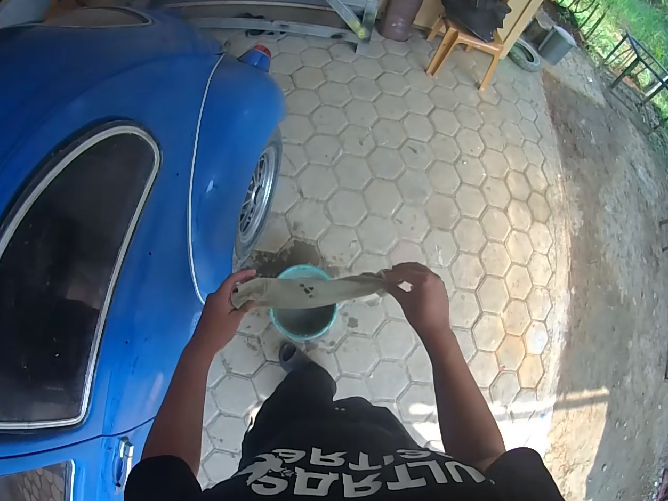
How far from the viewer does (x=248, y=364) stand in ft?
4.627

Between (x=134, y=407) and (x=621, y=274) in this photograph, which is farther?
(x=621, y=274)

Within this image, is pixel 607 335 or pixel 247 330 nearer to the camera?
pixel 247 330

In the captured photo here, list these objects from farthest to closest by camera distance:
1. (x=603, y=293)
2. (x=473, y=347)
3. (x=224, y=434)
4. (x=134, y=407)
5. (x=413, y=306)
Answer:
(x=603, y=293) → (x=473, y=347) → (x=224, y=434) → (x=134, y=407) → (x=413, y=306)

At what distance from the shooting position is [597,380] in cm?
161.9

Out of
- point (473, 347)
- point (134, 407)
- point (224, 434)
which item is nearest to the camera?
point (134, 407)

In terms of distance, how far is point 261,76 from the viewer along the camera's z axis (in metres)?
1.081

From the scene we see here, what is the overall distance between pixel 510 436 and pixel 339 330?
118.3cm

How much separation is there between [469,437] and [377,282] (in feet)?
1.014

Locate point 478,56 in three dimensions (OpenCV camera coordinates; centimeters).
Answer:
(110.5, -147.9, 199.2)

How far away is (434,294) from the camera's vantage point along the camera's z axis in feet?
1.623

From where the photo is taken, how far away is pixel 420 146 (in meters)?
1.767

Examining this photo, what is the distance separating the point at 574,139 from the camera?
2.052m

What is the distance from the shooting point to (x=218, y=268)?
0.982 m

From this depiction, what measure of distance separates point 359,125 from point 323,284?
4.629 ft

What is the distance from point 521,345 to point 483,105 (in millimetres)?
1559

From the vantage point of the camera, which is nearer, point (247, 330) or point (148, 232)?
point (148, 232)

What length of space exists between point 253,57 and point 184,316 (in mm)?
993

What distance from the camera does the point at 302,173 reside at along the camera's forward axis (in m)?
1.679

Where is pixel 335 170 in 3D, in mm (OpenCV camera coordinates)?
(10, -422, 1690)

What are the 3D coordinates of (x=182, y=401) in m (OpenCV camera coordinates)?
(-0.233, 0.233, 0.430)

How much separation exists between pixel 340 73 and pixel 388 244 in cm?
110.4

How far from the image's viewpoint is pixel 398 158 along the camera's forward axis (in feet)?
5.694
